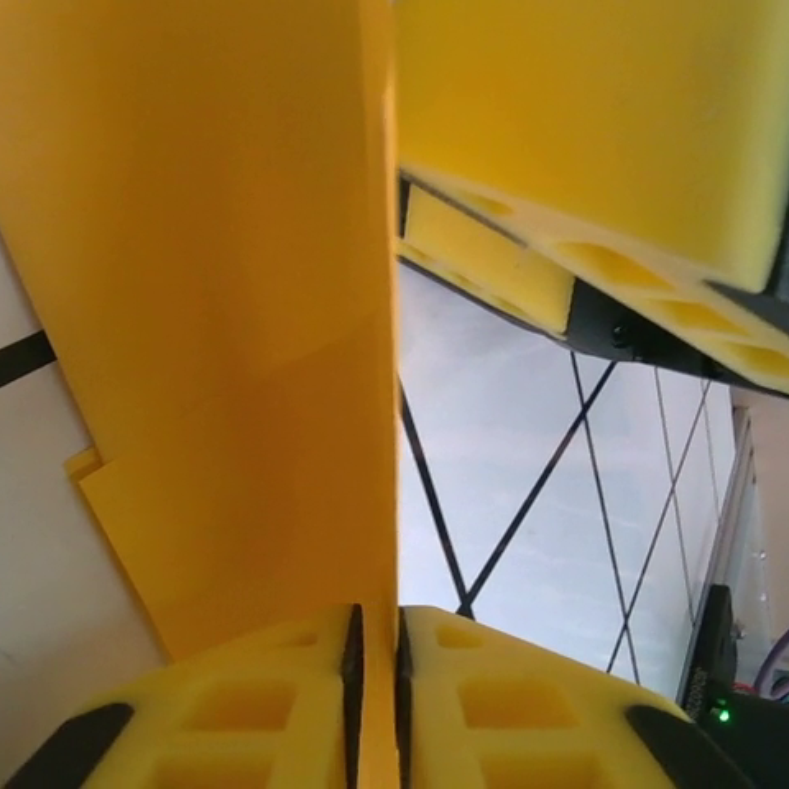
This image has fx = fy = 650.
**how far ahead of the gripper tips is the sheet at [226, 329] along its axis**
around 0.018 meters

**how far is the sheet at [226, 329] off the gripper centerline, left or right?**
left 0.022 meters

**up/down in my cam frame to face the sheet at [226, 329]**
up

